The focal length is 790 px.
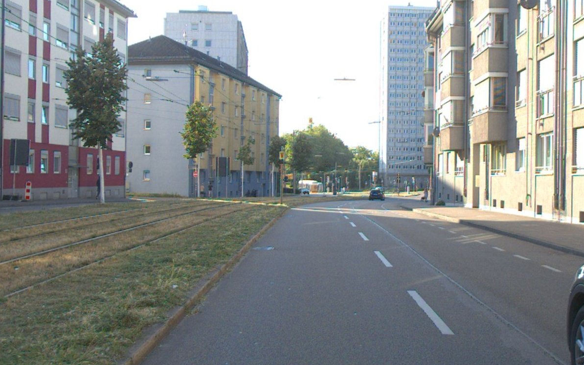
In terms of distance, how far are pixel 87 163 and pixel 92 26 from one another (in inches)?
410

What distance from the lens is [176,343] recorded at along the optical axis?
7.39 metres

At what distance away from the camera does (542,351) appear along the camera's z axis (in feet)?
23.2

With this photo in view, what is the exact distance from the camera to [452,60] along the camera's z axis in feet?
148

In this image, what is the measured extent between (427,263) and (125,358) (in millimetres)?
9259

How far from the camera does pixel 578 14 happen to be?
990 inches

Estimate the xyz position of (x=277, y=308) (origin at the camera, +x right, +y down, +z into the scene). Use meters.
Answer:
(-0.17, 1.43, 9.45)

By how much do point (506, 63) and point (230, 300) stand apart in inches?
1080

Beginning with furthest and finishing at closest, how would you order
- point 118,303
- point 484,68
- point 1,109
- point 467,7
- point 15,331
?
point 1,109
point 467,7
point 484,68
point 118,303
point 15,331

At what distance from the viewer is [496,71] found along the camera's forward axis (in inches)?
1365

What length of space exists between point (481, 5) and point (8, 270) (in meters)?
28.7

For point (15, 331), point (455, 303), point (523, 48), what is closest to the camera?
point (15, 331)

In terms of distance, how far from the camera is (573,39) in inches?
1010

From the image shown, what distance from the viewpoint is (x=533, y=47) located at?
30.5 meters

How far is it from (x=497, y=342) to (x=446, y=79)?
40.8 metres

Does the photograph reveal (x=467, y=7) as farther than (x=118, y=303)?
Yes

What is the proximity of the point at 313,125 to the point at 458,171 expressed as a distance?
41.0 feet

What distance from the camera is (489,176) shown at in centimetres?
3833

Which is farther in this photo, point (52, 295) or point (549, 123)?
point (549, 123)

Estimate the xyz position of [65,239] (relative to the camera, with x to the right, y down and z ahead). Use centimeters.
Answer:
(-546, 130, 1948)

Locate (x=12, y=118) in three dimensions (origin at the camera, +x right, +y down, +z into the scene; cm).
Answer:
(-1761, -389, 5096)

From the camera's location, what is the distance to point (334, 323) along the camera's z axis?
8472 mm

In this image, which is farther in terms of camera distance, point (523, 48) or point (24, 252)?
point (523, 48)
